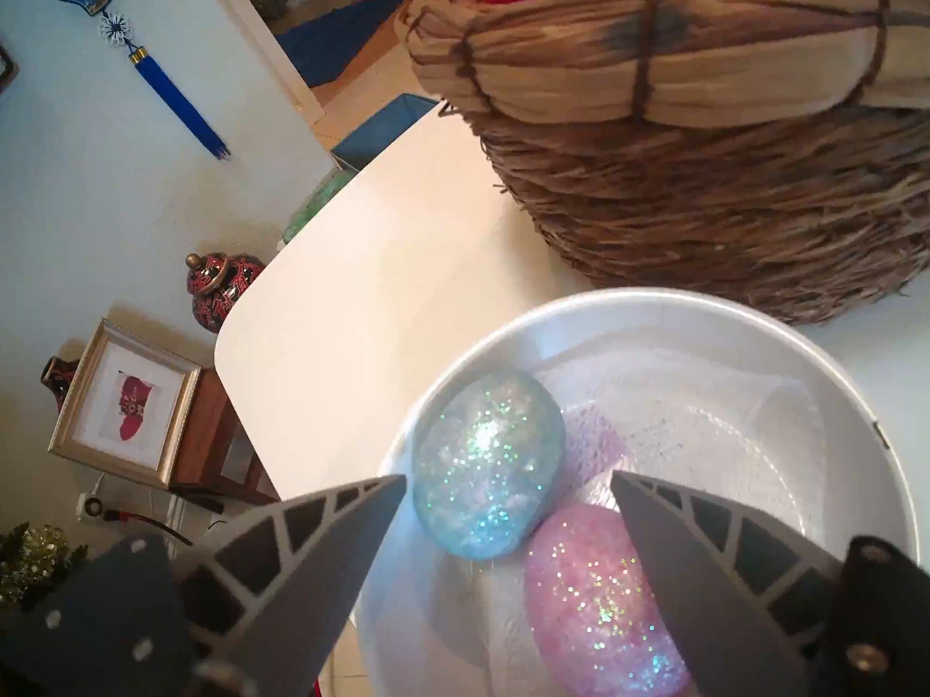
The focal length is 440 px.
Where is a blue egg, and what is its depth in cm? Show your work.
Pixel: (487, 460)
Edges: (432, 536), (548, 392)
Apparent size = sqrt((548 - 432)^2 + (536 - 392)^2) = 185 px
Actual size: about 4.9 cm
Depth = focal length * actual size / apparent size = 440 * 4.9 / 185 = 11.7 cm
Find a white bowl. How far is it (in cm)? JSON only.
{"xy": [859, 473], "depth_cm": 9.7}
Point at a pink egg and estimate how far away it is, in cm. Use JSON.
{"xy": [593, 608], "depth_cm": 9.2}
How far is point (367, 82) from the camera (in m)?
2.45
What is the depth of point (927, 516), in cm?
11.7
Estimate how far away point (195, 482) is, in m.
0.88
